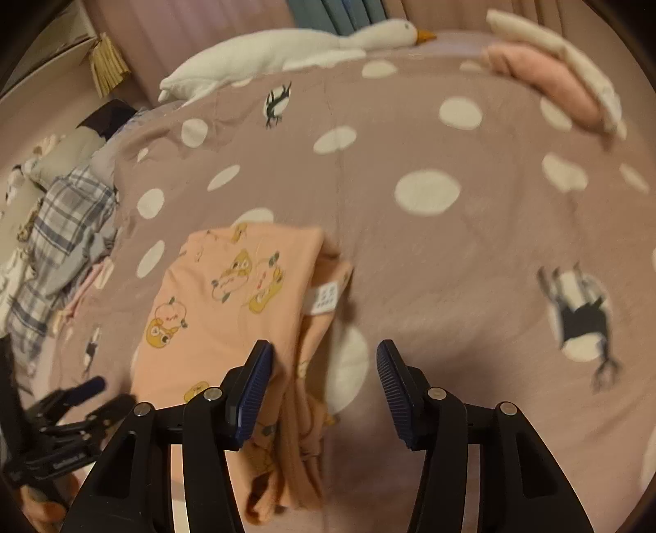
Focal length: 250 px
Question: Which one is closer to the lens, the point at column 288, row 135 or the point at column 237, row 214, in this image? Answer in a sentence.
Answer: The nearer to the camera, of the point at column 288, row 135 and the point at column 237, row 214, is the point at column 237, row 214.

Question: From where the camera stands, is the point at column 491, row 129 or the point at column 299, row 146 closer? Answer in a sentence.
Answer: Comparing the point at column 491, row 129 and the point at column 299, row 146, the smaller distance from the camera belongs to the point at column 491, row 129.

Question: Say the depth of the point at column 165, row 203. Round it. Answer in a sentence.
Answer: In camera coordinates, the point at column 165, row 203 has a depth of 0.47 m.

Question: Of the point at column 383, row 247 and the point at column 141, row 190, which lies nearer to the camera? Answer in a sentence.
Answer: Looking at the point at column 383, row 247 and the point at column 141, row 190, what sits nearer the lens is the point at column 383, row 247.

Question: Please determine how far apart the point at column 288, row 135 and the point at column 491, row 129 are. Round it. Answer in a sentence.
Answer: Measured point to point, the point at column 288, row 135 and the point at column 491, row 129 are 0.37 m apart.

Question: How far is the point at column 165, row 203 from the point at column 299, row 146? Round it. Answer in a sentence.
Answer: The distance of the point at column 165, row 203 from the point at column 299, row 146 is about 0.33 m.

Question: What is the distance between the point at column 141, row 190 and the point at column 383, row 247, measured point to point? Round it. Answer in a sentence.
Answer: A straight line from the point at column 141, row 190 to the point at column 383, row 247 would be 0.59 m long.

